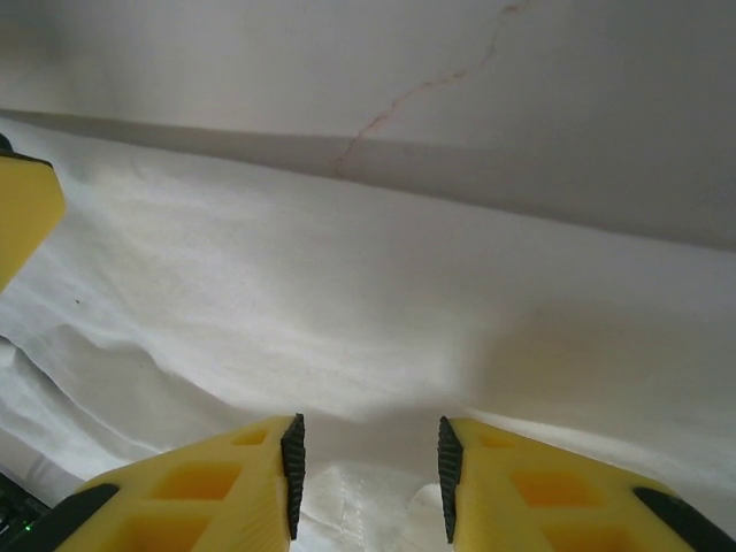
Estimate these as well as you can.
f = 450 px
From where the picture was taken, the white t-shirt at (289, 299) is about 5 inches away.
In this image, the depth of pixel (61, 147) is roughly 6 inches.
Of pixel (588, 377) and pixel (171, 349), the one sitting further away is pixel (171, 349).
Looking through the camera, pixel (352, 60) is about 4 inches away.
The range from the camera to pixel (30, 340) is 9 inches.
